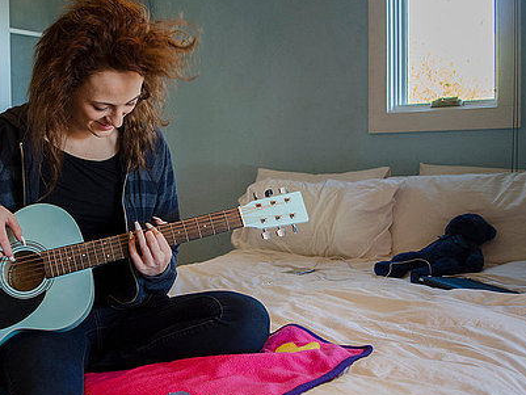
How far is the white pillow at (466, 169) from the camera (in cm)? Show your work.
Edges: (419, 165), (512, 171)
Real span ≈ 35.7 cm
Span in pixels = √((512 - 419)² + (171 - 165)²) = 93 px
Focal length ≈ 600 px
Distance from the camera = focal length × real span / span in pixels = 600 × 35.7 / 93 = 230.3 cm
